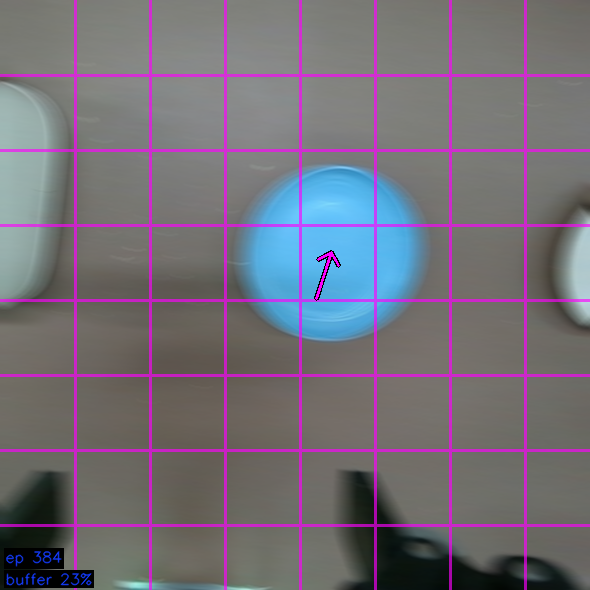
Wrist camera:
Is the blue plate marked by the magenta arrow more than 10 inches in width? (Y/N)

N

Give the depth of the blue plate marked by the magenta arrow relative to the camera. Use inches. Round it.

roughly 22 inches

